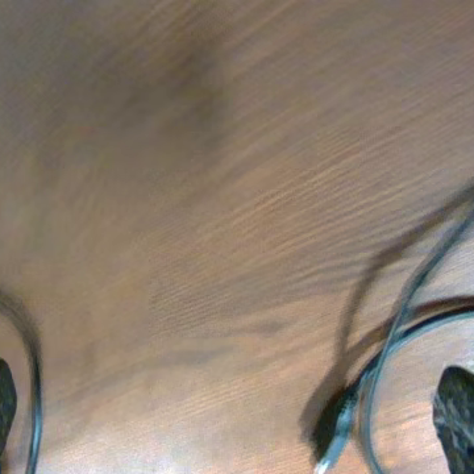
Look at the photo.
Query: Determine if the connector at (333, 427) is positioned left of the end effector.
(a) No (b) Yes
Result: (a) No
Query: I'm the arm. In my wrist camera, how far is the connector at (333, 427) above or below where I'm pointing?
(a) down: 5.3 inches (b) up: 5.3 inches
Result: (a) down: 5.3 inches
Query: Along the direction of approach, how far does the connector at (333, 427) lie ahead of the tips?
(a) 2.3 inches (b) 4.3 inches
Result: (b) 4.3 inches
